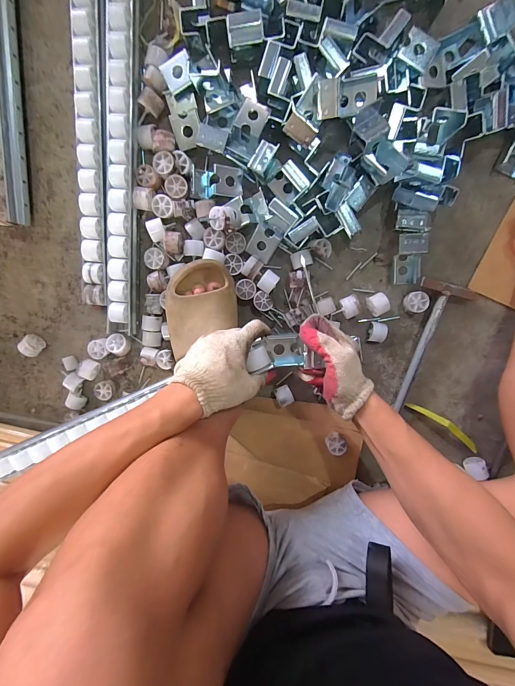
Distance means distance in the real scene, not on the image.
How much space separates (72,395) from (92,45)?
559 mm

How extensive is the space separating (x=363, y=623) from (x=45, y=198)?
760 millimetres

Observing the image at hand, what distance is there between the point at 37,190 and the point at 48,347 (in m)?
0.274

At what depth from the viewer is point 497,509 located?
0.320 meters

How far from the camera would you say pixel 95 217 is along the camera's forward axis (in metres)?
0.499

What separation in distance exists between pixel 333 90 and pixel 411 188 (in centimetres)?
18.1

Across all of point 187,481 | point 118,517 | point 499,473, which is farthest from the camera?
point 499,473

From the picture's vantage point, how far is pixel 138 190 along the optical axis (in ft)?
1.645

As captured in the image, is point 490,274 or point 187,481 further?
point 490,274

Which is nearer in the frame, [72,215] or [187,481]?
[187,481]

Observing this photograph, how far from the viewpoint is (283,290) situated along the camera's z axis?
542mm

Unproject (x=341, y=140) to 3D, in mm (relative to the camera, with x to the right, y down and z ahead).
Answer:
(135, -328, 502)

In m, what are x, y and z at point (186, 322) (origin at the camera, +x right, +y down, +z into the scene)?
(-0.107, -0.030, 0.466)

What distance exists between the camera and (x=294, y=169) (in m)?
0.472

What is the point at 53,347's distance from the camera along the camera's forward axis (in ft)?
1.905

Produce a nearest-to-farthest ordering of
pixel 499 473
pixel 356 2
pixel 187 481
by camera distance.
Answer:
pixel 187 481 < pixel 356 2 < pixel 499 473

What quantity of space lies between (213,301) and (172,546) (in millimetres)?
317

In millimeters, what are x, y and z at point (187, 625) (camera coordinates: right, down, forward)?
(-45, 180, 198)

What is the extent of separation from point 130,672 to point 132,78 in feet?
2.153

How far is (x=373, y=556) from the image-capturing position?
1.281 ft

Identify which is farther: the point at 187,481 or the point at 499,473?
the point at 499,473

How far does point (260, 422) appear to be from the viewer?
0.569m

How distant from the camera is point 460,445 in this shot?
1.831 ft
